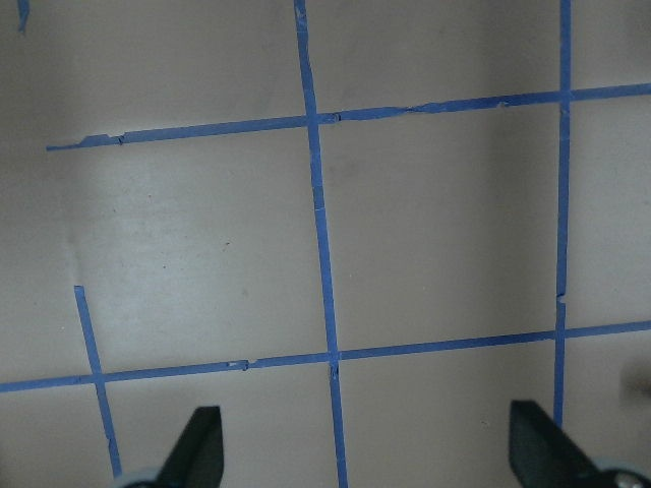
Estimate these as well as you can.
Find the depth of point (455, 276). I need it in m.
0.479 meters
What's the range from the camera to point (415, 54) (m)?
0.430 meters
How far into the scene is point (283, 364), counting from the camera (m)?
0.497 meters
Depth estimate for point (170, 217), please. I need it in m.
0.459 meters
